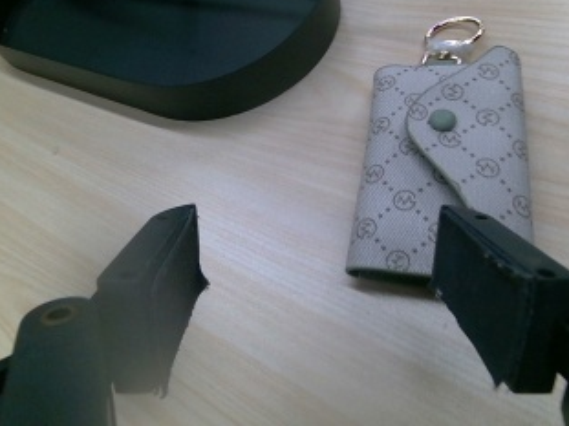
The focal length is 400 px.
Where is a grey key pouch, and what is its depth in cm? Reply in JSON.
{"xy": [441, 167], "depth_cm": 14.8}
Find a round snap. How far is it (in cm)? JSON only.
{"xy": [443, 119], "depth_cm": 15.7}
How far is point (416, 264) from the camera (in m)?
0.14
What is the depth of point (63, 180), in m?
0.23
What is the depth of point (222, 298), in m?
0.18
